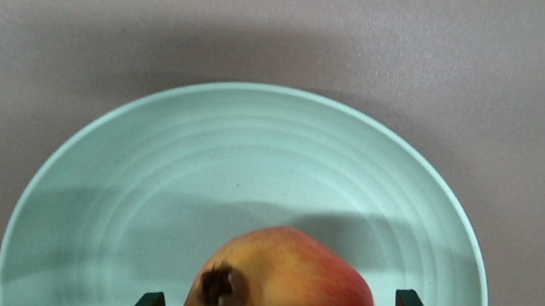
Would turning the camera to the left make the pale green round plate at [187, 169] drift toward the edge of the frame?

No.

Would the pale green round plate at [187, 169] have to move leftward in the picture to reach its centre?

No.

